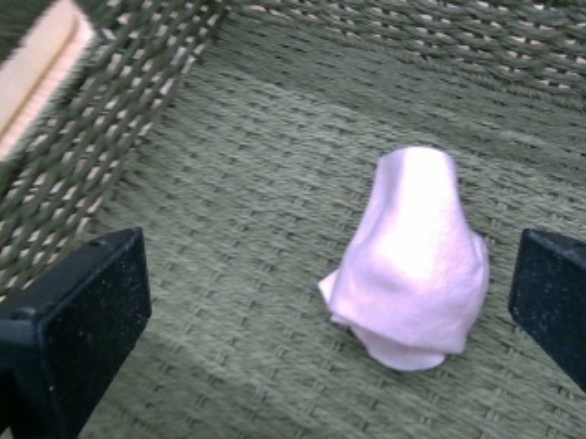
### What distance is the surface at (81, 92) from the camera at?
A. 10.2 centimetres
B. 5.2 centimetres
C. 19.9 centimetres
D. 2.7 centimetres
C.

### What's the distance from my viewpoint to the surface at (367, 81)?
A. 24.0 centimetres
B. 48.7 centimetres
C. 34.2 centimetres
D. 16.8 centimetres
A.

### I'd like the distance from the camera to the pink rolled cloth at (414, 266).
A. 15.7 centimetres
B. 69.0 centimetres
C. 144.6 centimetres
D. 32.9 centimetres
A.

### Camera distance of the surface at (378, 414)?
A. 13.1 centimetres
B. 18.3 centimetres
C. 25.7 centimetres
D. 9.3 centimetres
B.

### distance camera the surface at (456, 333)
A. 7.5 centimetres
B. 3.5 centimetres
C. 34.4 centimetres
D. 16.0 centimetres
D.

